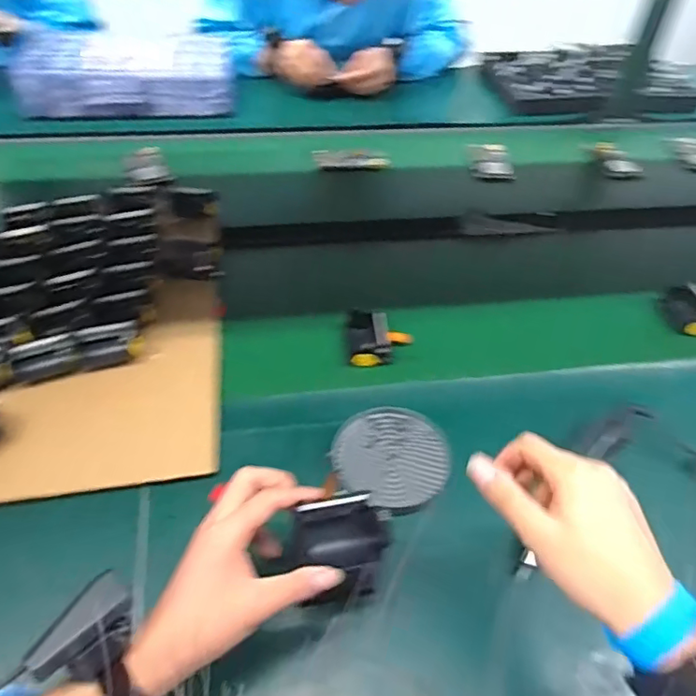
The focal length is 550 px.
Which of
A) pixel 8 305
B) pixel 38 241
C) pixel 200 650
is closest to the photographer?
pixel 200 650

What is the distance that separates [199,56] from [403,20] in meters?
0.492

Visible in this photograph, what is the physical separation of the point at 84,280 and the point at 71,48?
2.713ft

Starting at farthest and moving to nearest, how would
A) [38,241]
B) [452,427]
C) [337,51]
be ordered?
[337,51]
[38,241]
[452,427]

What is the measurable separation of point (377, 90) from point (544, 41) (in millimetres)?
416

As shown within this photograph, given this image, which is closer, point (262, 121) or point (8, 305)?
point (8, 305)

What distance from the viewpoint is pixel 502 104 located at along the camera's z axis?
4.015 feet

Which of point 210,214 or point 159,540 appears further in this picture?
point 210,214

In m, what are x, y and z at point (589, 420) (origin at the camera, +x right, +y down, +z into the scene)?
(0.251, 0.075, 0.573)

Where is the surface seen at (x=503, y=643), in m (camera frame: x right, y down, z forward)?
(0.136, 0.257, 0.482)

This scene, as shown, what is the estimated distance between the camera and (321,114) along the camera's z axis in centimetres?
118.6

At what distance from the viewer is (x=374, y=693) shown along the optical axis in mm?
458

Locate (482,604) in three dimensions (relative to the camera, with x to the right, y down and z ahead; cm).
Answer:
(12.1, 23.1, 49.8)

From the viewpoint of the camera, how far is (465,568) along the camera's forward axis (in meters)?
0.517

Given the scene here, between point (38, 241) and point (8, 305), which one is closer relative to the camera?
point (8, 305)

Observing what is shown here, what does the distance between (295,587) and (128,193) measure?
2.134ft

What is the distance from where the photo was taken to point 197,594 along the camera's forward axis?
0.391 m

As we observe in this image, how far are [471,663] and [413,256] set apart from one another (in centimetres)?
67.7

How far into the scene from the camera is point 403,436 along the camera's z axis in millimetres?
596

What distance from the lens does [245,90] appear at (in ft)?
3.803

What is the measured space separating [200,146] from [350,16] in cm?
52.3

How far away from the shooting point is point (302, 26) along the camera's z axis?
125.6cm

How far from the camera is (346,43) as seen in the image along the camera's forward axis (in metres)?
1.305
